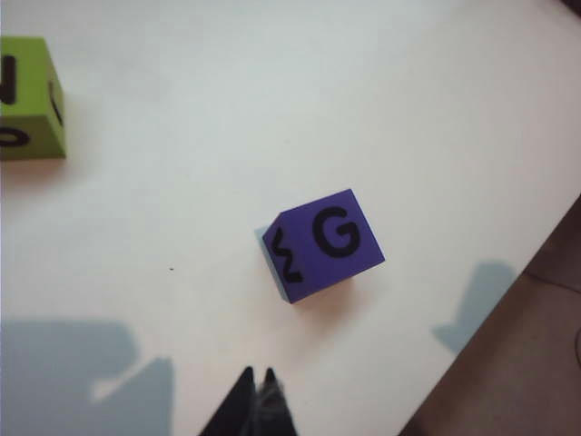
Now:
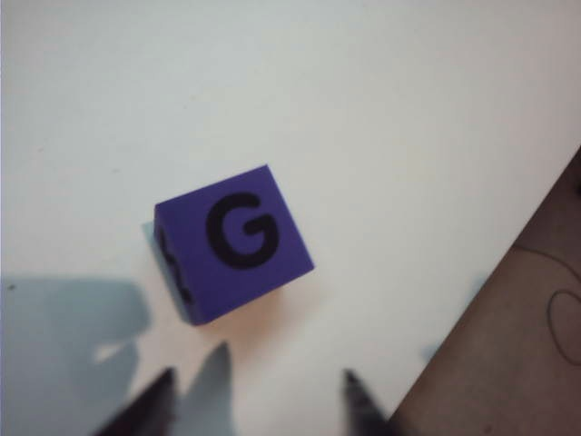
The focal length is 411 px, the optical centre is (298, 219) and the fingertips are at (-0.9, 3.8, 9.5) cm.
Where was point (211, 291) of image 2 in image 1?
[316, 271]
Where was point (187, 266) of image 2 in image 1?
[300, 254]
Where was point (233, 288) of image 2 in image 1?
[331, 270]
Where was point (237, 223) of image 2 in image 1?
[332, 226]
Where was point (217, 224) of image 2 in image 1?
[319, 227]
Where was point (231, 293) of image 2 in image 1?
[330, 274]
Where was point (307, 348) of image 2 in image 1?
[371, 327]
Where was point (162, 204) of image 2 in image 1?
[286, 212]
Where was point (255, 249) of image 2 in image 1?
[344, 245]
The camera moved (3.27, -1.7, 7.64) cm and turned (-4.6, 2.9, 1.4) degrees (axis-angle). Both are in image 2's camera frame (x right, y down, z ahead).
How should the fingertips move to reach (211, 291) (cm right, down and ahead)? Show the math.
Match in image 1: (316, 271)
Lens distortion: small
With the camera's turn undone = (316, 271) rotated by (4.6, -2.9, -1.4) degrees = (296, 238)
Parallax in x = 296 - 211 = 85 px
Pixels from centre = 296 - 298 = -2 px
Depth = (focal length * move right - pixels from centre * move ahead) / parallax = (411 * 3.27 - (-2) * 7.64) / 85 = (1343.97 - (-15.28)) / 85 = 1359.25 / 85 = 16.0 cm
Right of the camera = (x - centre x) * depth / focal length = (211 - 298) * 16.0 / 411 = -3.4 cm
Down from the camera = (y - centre y) * depth / focal length = (291 - 219) * 16.0 / 411 = 2.8 cm
From the fingertips = (right, down, depth) - fingertips = (-3.4, 2.8, 16.0) - (-0.9, 3.8, 9.5) = (-2.5, -1.0, 6.5) cm
If I closed now, would that point be between the fingertips? no
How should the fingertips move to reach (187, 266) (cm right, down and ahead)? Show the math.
Match in image 1: (300, 254)
Lens distortion: small
With the camera's turn undone = (300, 254) rotated by (4.6, -2.9, -1.4) degrees = (280, 221)
Parallax in x = 280 - 187 = 93 px
Pixels from centre = 280 - 298 = -18 px
Depth = (focal length * move right - pixels from centre * move ahead) / parallax = (411 * 3.27 - (-18) * 7.64) / 93 = (1343.97 - (-137.52)) / 93 = 1481.49 / 93 = 15.9 cm
Right of the camera = (x - centre x) * depth / focal length = (187 - 298) * 15.9 / 411 = -4.3 cm
Down from the camera = (y - centre y) * depth / focal length = (266 - 219) * 15.9 / 411 = 1.8 cm
From the fingertips = (right, down, depth) - fingertips = (-4.3, 1.8, 15.9) - (-0.9, 3.8, 9.5) = (-3.4, -2.0, 6.4) cm
If I closed now, would that point be between the fingertips? no
